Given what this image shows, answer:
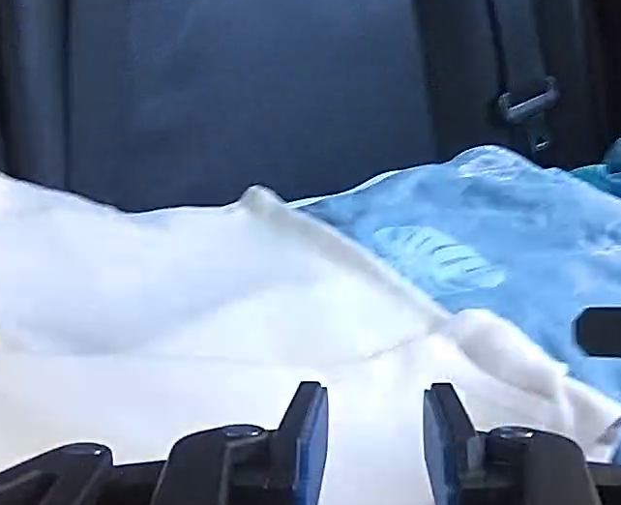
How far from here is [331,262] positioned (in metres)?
0.413

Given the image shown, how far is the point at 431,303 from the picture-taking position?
1.223 feet

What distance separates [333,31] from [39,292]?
336mm

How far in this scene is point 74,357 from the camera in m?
0.246

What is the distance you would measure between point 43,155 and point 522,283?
298 millimetres

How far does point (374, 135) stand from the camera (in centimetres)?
59.6

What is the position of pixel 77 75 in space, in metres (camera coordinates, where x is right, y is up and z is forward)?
(-0.142, 0.105, 0.411)

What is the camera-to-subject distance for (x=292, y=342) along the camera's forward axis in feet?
1.043

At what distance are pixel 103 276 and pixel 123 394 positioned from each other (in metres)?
0.133

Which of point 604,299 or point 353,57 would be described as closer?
point 604,299

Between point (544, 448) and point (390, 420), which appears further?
point (390, 420)

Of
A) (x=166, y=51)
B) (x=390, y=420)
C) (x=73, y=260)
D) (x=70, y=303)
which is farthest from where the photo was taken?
(x=166, y=51)

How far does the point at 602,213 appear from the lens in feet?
1.566

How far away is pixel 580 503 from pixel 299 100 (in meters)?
0.495

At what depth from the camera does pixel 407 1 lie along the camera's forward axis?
1.953ft

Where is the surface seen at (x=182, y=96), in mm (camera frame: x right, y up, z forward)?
(-90, 108, 488)

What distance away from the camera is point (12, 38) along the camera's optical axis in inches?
14.75
